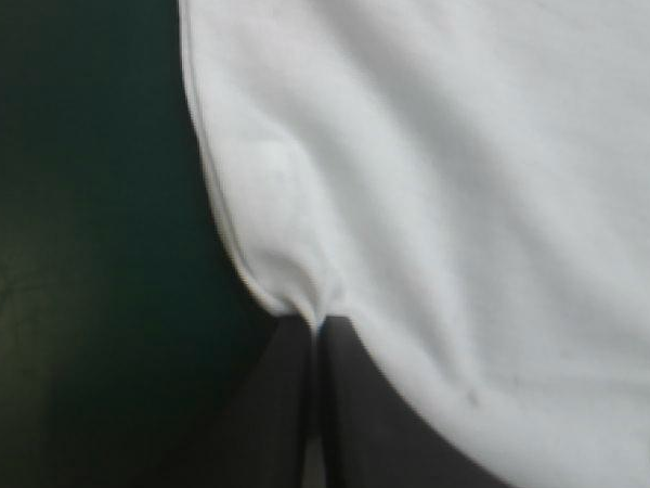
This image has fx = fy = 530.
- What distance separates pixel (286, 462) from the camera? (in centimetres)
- It's about 6.8 cm away.
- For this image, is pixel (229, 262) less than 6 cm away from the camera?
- no
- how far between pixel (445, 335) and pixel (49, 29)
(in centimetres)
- Around 10.5 cm.
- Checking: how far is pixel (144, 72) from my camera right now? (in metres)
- About 0.108 m.
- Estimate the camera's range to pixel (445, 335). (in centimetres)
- Somewhere near 12.2 cm.
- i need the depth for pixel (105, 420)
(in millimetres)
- Roughly 112 mm.
